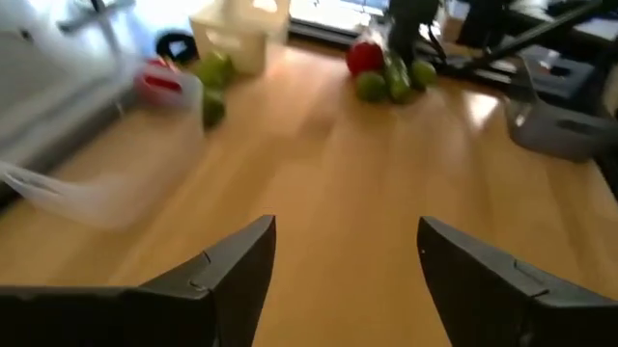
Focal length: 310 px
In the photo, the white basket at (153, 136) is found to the left of the gripper.
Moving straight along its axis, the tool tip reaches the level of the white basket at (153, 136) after 323 mm.
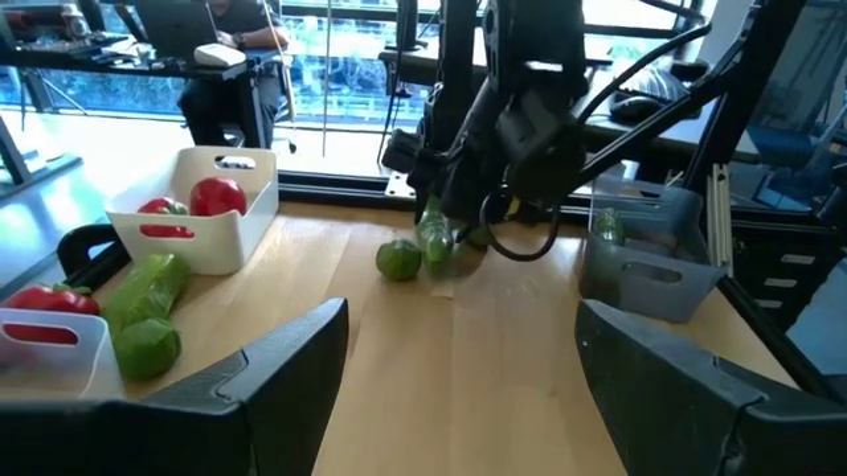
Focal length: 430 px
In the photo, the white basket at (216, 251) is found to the left of the gripper.
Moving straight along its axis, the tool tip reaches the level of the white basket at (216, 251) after 340 mm.
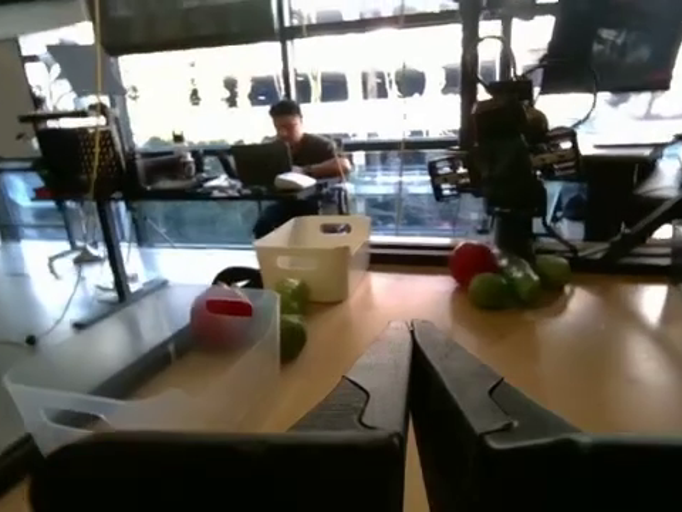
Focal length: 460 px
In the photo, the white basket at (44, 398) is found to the left of the gripper.
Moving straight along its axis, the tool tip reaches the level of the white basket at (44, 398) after 164 mm.
